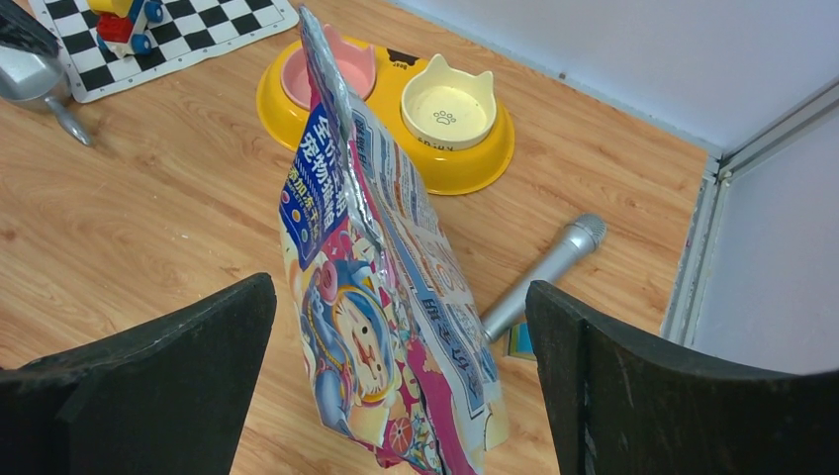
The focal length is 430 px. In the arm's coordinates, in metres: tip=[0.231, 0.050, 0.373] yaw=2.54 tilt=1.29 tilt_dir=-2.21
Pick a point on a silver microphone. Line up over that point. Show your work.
Silver microphone: pixel (584, 237)
Where the gripper would land: (381, 345)
Error right in the picture ≈ 0.254 m
Error up in the picture ≈ 0.162 m
Picture right, in the arm's axes = (cos(yaw), sin(yaw)) = (cos(2.54), sin(2.54)) = (-0.824, 0.566)
Picture up, in the arm's axes = (-sin(yaw), cos(yaw)) = (-0.566, -0.824)
Move = error right · picture right + error up · picture up = 0.254 · (-0.824, 0.566) + 0.162 · (-0.566, -0.824) = (-0.301, 0.010) m
Target = tip + move = (0.231, 0.050) + (-0.301, 0.010) = (-0.070, 0.060) m
Distance to move = √((-0.301)² + 0.010²) = 0.301 m
Lined up before moving (within 0.02 m)? 0.301 ≥ 0.02, so no
